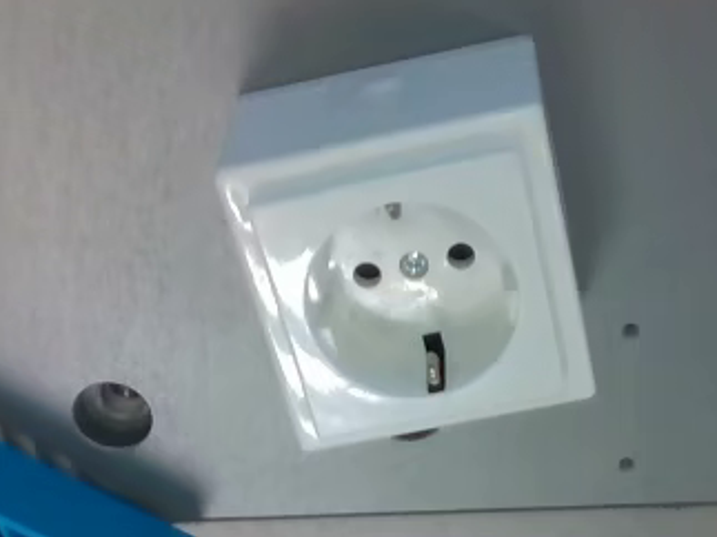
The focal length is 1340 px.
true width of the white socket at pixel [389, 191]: 5.7cm
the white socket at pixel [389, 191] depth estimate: 23.4cm
